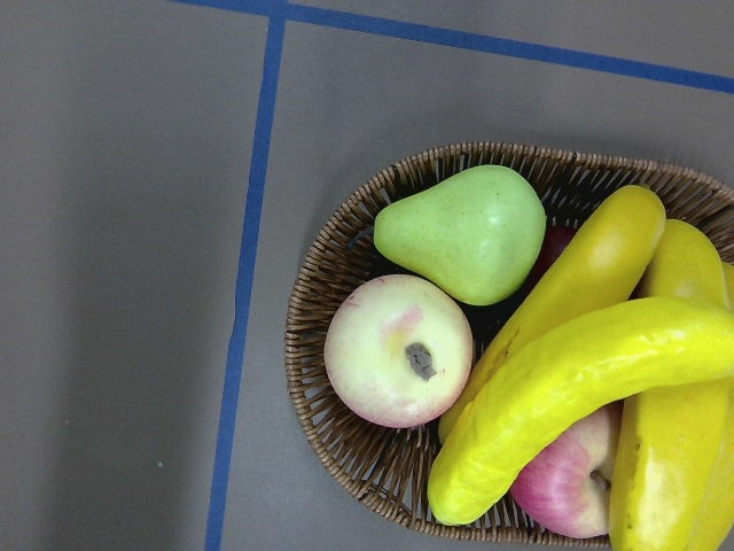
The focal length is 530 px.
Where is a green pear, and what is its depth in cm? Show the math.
Location: (463, 230)
Edge pixels: (416, 194), (533, 263)
Span in the image = √((533 − 416)² + (263 − 194)²) = 136 px
Actual span ≈ 7.2 cm
Depth = focal length × actual span / span in the image = 530 × 7.2 / 136 = 28.1 cm
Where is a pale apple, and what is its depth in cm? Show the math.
Location: (396, 350)
Edge pixels: (359, 416), (438, 288)
Span in the image = √((438 − 359)² + (416 − 288)²) = 150 px
Actual span ≈ 8.1 cm
Depth = focal length × actual span / span in the image = 530 × 8.1 / 150 = 28.6 cm
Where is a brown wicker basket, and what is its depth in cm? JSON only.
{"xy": [344, 454], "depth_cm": 31.1}
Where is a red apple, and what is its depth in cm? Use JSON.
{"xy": [569, 488], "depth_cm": 27.2}
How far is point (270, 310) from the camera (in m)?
0.337
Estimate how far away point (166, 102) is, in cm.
32.4
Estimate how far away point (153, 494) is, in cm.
34.1
